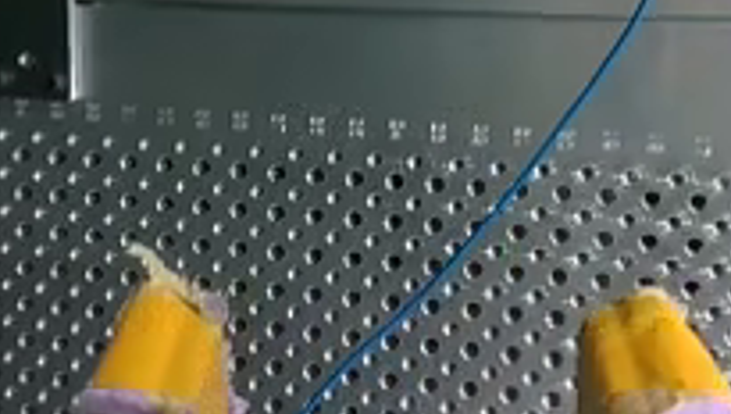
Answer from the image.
Find the depth of the spot at pixel x=165, y=397. Round it. Spell it out.
Answer: Five inches
Is it the spot at pixel x=119, y=401 or the spot at pixel x=711, y=269 that's closer to the camera?
Answer: The spot at pixel x=119, y=401
i need the depth for the spot at pixel x=190, y=358
Round it. Spell it out.
Answer: Five inches
What depth does the camera see the spot at pixel x=429, y=330 at? Round it. Spell it out.
Answer: Twenty-one inches
If you stretched a string from the spot at pixel x=165, y=397 straight to the spot at pixel x=668, y=23, how long would it be? Round it. Spell it out.
Answer: Sixteen inches
